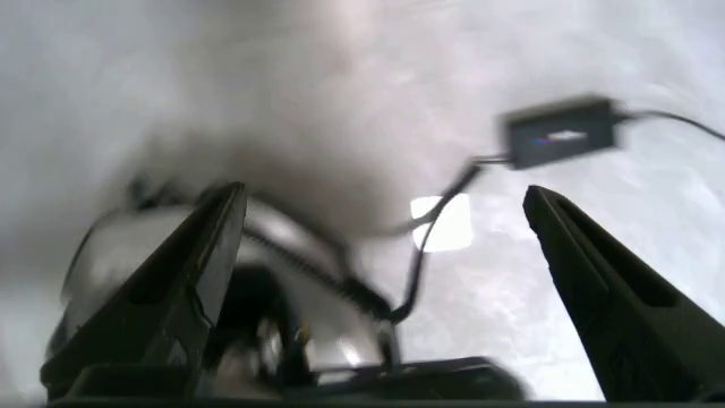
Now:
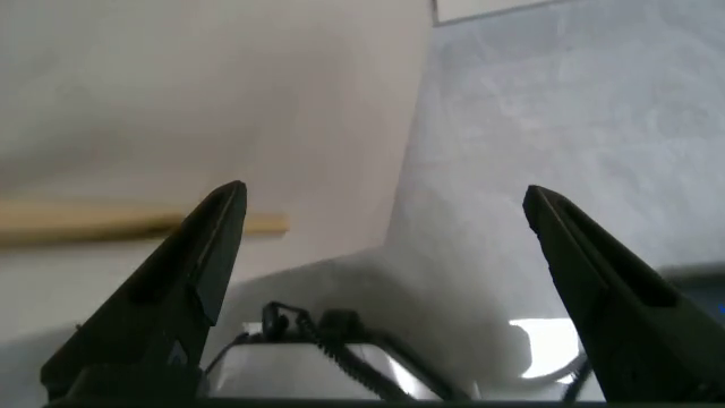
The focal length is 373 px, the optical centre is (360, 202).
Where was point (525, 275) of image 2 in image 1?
[387, 132]
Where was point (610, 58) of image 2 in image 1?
out of view
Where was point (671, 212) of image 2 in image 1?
[505, 60]
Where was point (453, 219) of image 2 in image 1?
[318, 83]
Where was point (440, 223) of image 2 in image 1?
[306, 89]
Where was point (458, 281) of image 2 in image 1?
[328, 145]
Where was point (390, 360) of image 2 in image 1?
[255, 213]
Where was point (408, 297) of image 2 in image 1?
[283, 166]
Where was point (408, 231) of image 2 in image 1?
[275, 101]
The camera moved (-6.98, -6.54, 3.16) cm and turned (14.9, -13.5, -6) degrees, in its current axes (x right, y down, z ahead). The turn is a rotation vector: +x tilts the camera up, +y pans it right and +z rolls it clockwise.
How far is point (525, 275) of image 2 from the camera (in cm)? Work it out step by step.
Match in image 1: (387, 132)
Lens distortion: small
Corrected for the turn = (387, 132) rotated by (-14.9, 13.5, 6) degrees = (480, 237)
Disparity in x = 480 - 525 = -45 px
Pixels from centre = 480 - 360 = 120 px
Depth = (focal length · move right - pixels from centre · move ahead) / disparity = (373 · (-6.98) - 120 · 3.16) / (-45) = (-2603.54 - 379.2) / (-45) = -2982.74 / (-45) = 66.3 cm
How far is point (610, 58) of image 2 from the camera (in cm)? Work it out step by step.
Match in image 1: out of view, so can't triangulate
Depth by eye ≈ 62.6 cm
